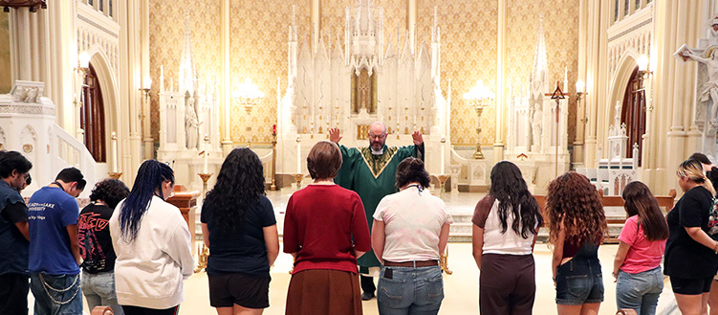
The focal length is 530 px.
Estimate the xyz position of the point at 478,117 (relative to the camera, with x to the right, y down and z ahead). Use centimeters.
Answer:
(306, -103, 1358)

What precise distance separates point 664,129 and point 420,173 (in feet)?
26.0

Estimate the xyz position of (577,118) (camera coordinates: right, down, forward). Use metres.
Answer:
(5.18, -0.93, 12.56)

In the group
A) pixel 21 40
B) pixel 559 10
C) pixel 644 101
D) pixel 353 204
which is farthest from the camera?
pixel 559 10

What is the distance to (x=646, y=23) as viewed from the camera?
10050 millimetres

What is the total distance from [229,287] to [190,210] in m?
3.63

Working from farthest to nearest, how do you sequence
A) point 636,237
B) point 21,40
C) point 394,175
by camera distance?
1. point 21,40
2. point 394,175
3. point 636,237

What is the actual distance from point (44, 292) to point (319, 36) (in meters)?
11.8

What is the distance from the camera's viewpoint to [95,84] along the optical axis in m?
11.2

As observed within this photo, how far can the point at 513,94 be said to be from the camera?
1310 centimetres

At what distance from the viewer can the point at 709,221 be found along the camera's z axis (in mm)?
3470

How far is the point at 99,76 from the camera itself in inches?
438

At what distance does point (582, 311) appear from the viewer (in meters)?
3.08

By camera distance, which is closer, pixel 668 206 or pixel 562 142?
pixel 668 206

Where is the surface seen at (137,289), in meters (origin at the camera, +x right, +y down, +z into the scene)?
(-1.02, 0.61, 2.44)

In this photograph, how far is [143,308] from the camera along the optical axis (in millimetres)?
2566

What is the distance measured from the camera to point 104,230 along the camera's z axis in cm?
280

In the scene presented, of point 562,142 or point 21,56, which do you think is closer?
point 21,56

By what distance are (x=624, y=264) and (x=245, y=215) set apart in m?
2.27

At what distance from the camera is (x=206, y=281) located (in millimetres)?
5526

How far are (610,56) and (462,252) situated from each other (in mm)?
7001

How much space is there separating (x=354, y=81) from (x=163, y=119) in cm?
460

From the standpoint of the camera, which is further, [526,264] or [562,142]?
[562,142]
